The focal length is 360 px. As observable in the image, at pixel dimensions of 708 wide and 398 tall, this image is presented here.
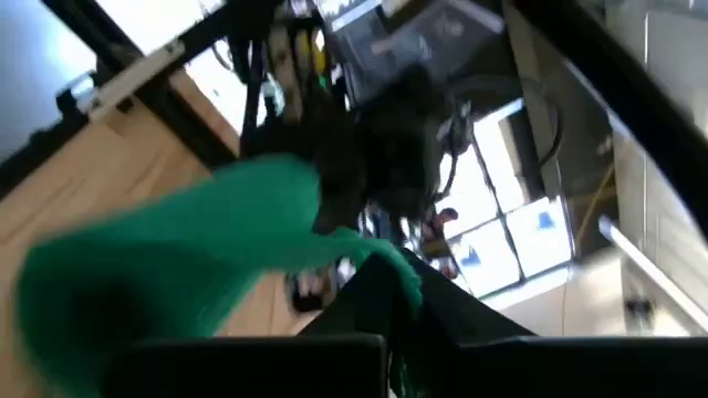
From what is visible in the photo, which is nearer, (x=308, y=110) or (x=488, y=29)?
(x=308, y=110)

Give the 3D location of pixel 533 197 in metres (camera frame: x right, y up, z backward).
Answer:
(1.925, 0.031, -3.965)

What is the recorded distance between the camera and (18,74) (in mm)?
362

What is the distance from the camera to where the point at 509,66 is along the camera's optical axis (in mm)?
3362

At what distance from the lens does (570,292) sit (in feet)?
14.342

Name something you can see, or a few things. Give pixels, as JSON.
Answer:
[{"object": "wide bunched band", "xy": [189, 265]}]

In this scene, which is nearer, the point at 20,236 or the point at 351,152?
the point at 351,152

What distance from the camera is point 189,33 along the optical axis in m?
0.474

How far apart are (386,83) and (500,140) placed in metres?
3.799

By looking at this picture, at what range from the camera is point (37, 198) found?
1.054 feet

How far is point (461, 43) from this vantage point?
110.8 centimetres

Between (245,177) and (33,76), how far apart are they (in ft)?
1.325

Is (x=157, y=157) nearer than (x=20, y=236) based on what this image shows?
No

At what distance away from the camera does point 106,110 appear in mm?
445

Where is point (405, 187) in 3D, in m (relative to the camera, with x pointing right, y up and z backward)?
(0.029, 0.008, -0.230)

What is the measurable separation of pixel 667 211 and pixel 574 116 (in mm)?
1248

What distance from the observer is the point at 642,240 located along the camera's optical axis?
3.837m

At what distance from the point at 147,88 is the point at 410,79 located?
414mm
